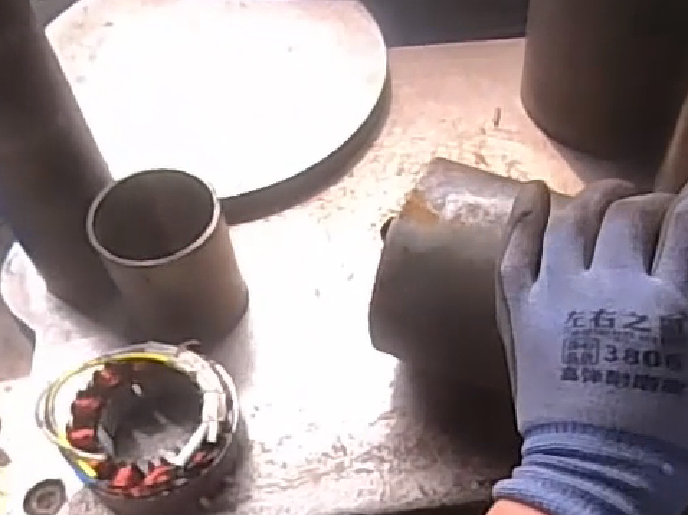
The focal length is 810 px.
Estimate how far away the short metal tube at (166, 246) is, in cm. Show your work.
Opposite edges: (127, 175), (215, 344)
Physical size ≈ 10.8 cm
Size in the image = √((215 - 127)² + (344 - 175)²) = 191 px
Distance = focal length · physical size / size in the image = 810 · 10.8 / 191 = 45.8 cm
